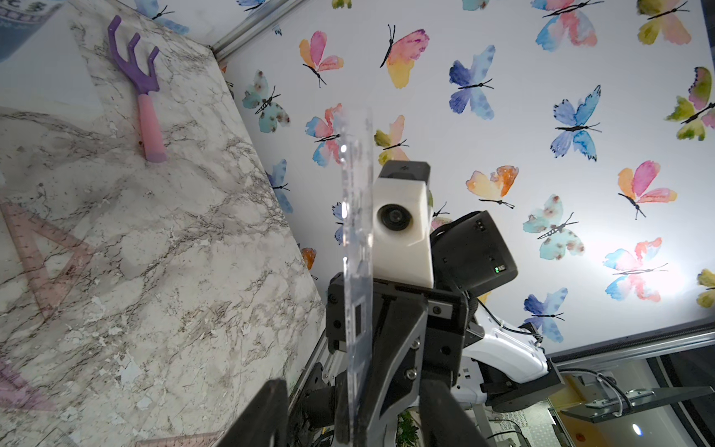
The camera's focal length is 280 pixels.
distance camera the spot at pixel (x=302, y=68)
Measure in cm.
About 73.3 cm.
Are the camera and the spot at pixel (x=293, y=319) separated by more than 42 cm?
Yep.
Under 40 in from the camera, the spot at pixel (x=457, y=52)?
Yep.
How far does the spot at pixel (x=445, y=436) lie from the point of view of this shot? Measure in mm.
About 68 mm.
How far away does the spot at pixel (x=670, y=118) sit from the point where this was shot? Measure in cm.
About 59.7 cm.
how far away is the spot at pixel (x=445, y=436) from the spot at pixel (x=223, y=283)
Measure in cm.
About 47.7 cm.
